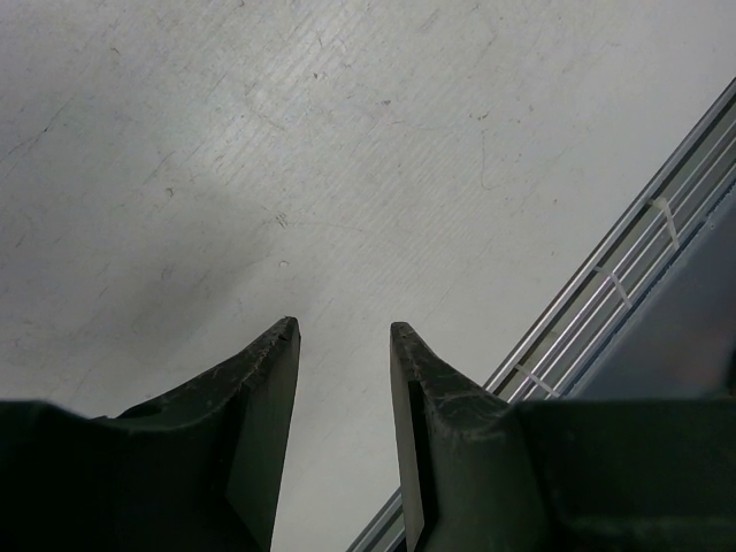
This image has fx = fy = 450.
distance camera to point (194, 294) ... 18 cm.
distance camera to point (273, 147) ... 18 cm.
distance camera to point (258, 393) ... 10 cm.
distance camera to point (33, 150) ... 14 cm.
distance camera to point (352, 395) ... 26 cm.
